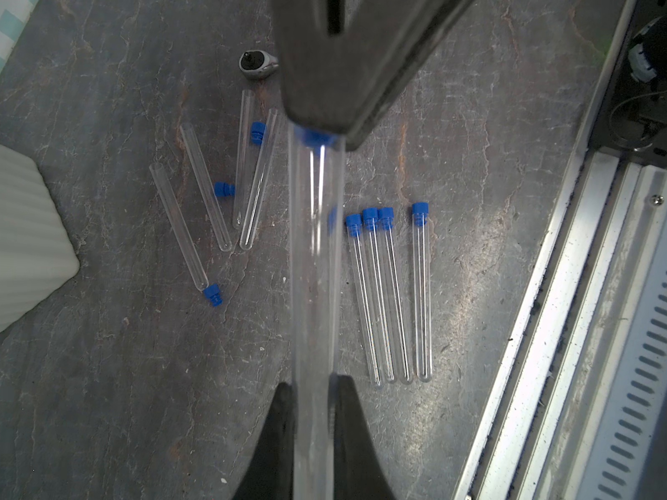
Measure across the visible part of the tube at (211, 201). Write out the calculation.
Real size ~ 15.8 cm
Edge pixels: (185, 123), (228, 251)
Size in the image = sqrt((228 - 185)**2 + (251 - 123)**2) = 135 px
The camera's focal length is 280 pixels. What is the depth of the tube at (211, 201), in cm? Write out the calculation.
Depth = focal length * real size / size in the image = 280 * 15.8 / 135 = 32.8 cm
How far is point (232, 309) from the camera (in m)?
0.30
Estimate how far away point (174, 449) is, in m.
0.29
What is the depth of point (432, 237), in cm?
28.3
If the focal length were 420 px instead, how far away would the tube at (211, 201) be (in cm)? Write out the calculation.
Depth = focal length * real size / size in the image = 420 * 15.8 / 135 = 49.2 cm
